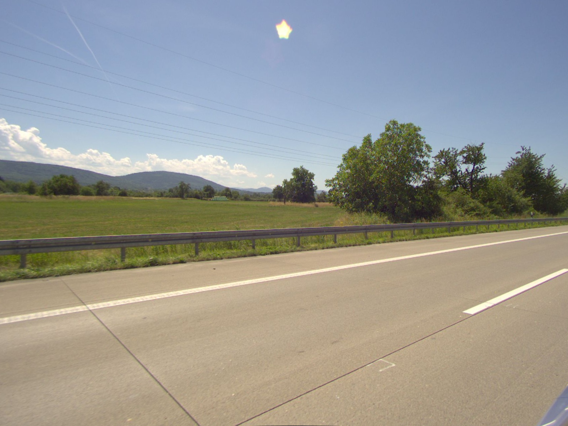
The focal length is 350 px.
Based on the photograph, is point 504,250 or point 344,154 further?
point 344,154

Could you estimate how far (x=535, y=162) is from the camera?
60.7m

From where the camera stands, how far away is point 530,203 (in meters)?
54.9

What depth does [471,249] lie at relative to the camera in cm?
1228

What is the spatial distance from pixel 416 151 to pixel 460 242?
2150cm

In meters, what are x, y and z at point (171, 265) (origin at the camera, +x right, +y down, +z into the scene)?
(-2.82, 1.26, 9.03)

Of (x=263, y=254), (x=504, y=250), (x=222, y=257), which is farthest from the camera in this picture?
(x=504, y=250)

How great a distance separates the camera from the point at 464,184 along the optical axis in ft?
165

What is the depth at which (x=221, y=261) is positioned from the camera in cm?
959

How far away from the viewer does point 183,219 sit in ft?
134

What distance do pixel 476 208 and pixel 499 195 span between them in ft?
36.4

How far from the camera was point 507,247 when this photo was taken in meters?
13.1

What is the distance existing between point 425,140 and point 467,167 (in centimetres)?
1524

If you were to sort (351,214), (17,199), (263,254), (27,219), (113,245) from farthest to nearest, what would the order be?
(17,199)
(27,219)
(351,214)
(263,254)
(113,245)

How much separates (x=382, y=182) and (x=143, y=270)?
2782 cm

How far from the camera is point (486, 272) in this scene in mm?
7920

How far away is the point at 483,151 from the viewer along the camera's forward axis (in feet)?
153

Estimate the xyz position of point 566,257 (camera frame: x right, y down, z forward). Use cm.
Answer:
(871, 131, 1056)

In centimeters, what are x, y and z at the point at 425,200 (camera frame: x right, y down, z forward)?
(1262, -108, 3081)

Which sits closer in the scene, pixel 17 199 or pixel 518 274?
pixel 518 274

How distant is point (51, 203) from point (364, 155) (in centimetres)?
6158

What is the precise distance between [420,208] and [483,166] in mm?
17949

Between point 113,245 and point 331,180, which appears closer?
point 113,245
